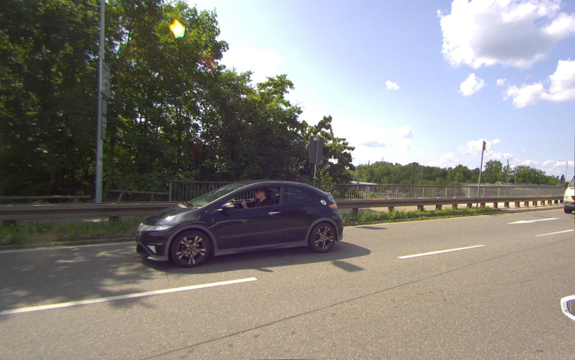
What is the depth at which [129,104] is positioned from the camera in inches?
433

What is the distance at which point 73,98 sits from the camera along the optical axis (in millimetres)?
10915

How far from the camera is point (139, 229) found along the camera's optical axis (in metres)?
7.22

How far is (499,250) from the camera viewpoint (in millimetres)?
6497

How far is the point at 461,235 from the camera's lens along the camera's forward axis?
27.3 feet

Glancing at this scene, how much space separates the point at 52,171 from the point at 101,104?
4.87 meters

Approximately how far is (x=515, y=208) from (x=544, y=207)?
3.02 metres

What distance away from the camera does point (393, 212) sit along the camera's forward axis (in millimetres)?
11795

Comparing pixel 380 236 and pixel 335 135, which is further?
pixel 335 135

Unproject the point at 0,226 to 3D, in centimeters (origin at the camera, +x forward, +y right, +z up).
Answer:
(640, -629, -93)

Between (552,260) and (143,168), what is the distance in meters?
13.0

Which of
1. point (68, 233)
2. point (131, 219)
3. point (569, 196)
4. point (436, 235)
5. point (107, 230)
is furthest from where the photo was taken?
point (569, 196)

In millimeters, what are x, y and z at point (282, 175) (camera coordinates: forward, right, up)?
(18004, -418, 411)

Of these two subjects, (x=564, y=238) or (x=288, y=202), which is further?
(x=564, y=238)

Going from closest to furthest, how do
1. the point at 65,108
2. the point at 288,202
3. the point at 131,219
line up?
the point at 288,202 < the point at 131,219 < the point at 65,108

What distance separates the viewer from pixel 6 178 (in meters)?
10.7

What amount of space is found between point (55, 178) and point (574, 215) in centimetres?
2341

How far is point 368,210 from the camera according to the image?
12.8 metres

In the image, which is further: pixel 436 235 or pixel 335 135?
pixel 335 135

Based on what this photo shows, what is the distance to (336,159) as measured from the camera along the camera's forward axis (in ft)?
55.9

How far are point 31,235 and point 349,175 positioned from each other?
15.7 m

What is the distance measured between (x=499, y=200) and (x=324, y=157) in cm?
1216

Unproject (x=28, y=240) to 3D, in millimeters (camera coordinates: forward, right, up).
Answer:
(6185, -5487, -1181)
